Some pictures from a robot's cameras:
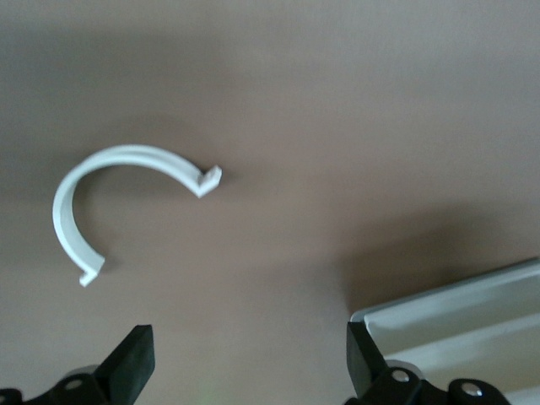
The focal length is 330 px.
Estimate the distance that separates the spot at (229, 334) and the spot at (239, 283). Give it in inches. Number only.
3.7
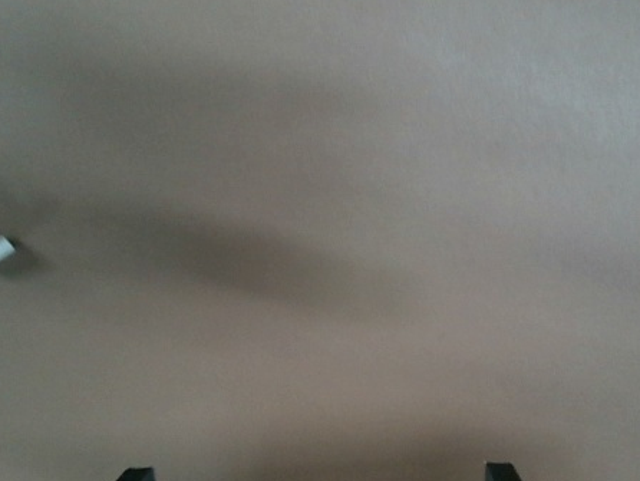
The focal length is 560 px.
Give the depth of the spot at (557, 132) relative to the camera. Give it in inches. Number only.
11.3
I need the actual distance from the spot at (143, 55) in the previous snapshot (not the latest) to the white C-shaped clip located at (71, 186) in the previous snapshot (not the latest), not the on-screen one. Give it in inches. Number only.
5.5
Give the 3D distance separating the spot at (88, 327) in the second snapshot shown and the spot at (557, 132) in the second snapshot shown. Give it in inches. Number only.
11.0
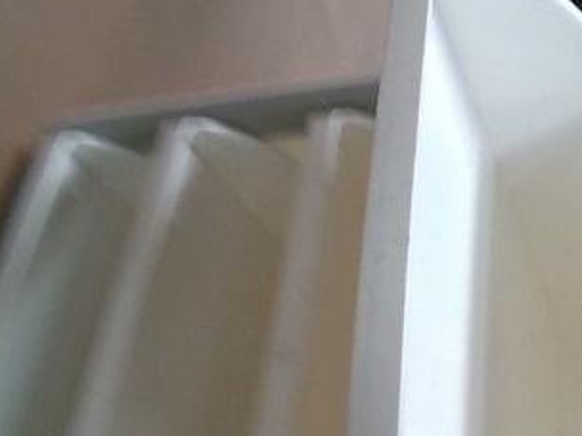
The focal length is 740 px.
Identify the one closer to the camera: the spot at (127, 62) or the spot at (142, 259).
spot at (142, 259)
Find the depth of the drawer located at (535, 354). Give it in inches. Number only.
11.9
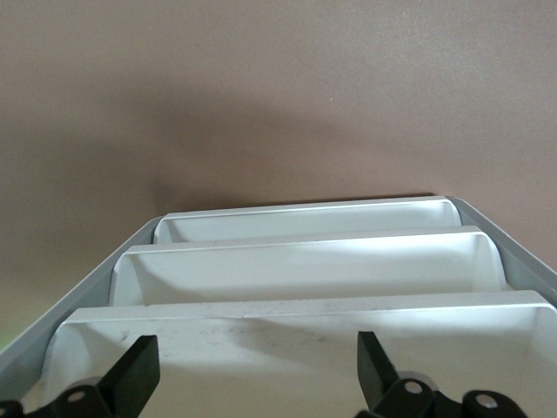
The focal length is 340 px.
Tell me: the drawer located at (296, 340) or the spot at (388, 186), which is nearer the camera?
drawer located at (296, 340)
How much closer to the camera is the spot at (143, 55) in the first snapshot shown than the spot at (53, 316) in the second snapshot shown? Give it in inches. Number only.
2.0
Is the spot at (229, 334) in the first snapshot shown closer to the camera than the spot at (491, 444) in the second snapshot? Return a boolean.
False
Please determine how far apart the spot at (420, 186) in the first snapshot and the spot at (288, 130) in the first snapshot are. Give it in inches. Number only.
6.3
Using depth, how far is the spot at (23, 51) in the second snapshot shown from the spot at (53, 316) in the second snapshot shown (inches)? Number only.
5.5
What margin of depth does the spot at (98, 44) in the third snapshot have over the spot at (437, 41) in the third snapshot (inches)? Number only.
7.0
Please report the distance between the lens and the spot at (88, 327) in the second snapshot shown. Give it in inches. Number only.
12.7
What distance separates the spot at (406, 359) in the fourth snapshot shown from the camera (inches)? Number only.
6.7
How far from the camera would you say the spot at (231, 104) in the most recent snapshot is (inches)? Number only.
11.0
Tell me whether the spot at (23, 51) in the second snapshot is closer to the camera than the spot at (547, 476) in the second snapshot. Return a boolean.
True
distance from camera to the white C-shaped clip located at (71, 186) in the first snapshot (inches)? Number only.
12.0
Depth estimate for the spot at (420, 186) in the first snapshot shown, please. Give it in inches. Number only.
14.0
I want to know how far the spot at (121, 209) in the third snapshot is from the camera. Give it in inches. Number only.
14.1
